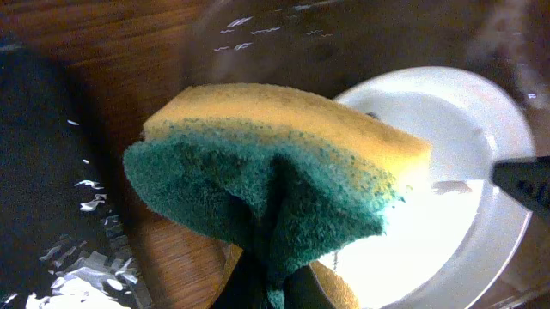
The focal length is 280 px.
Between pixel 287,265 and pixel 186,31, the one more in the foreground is pixel 287,265.
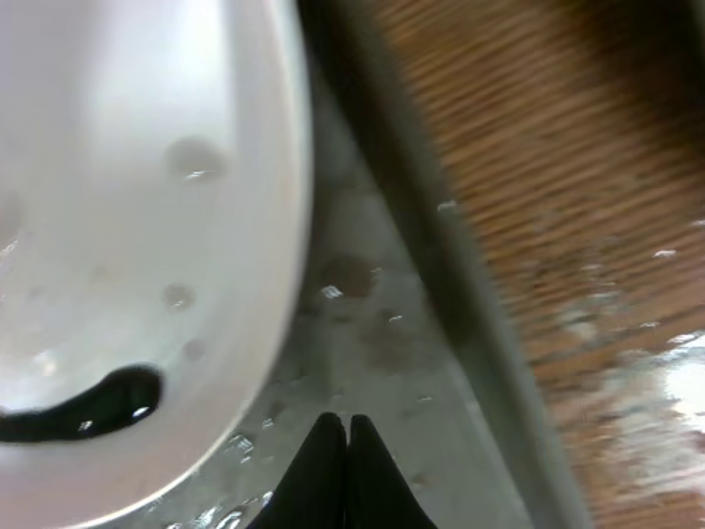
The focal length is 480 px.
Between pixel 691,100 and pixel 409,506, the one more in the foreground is pixel 409,506.
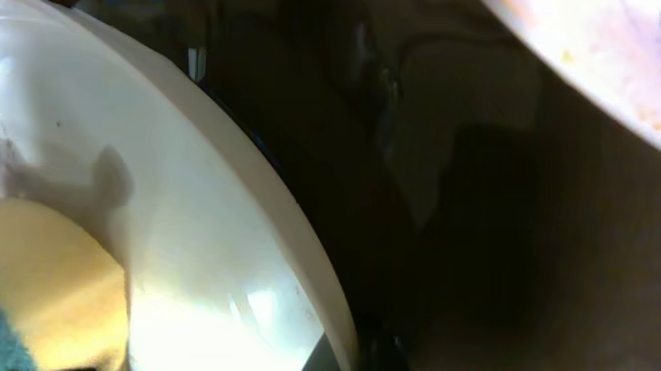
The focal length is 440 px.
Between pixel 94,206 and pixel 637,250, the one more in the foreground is pixel 637,250.
